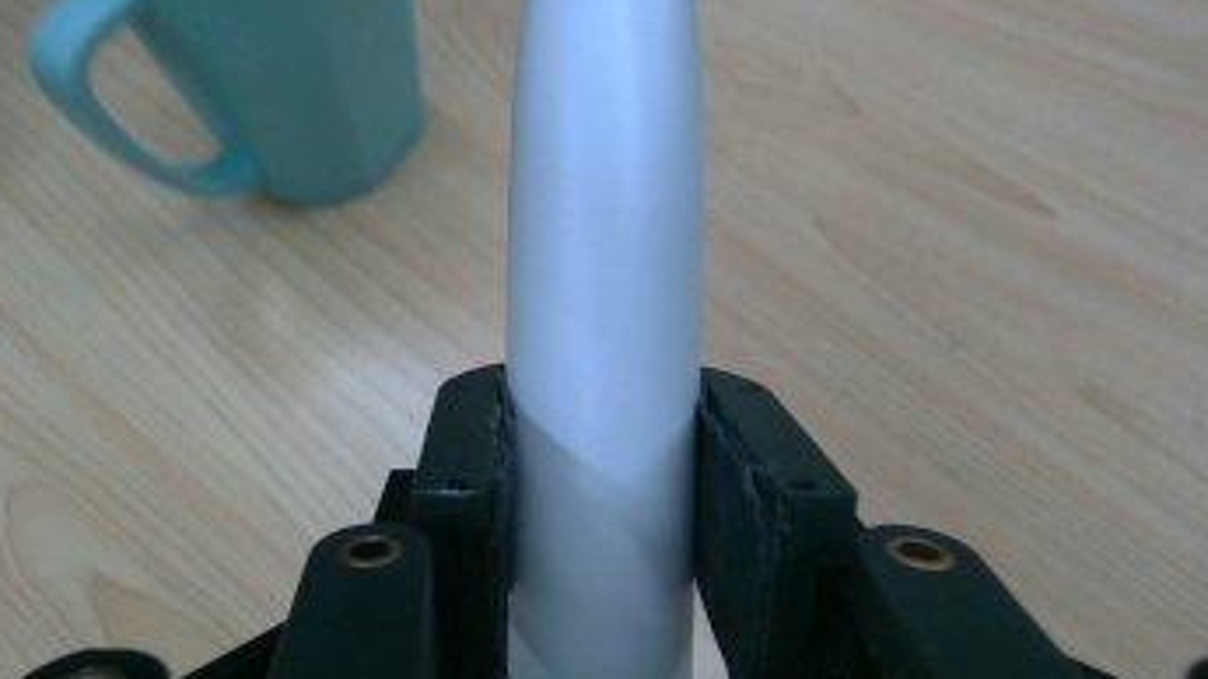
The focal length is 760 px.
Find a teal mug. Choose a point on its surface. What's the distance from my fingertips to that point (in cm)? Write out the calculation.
Where the fingertips would meet: at (591, 425), depth ≈ 11.2 cm
Teal mug: at (278, 40), depth ≈ 20.6 cm
Ahead = object depth - fingertip depth = 20.6 - 11.2 = 9.4 cm
Right of the fingertips ≈ -7.7 cm
Down from the fingertips ≈ -9.9 cm
Distance = sqrt(ahead^2 + right^2 + down^2) = sqrt(9.4^2 + (-7.7)^2 + (-9.9)^2) = 15.7 cm
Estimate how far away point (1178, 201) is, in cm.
24.4
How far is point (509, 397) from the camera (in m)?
0.099
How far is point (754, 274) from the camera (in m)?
0.242
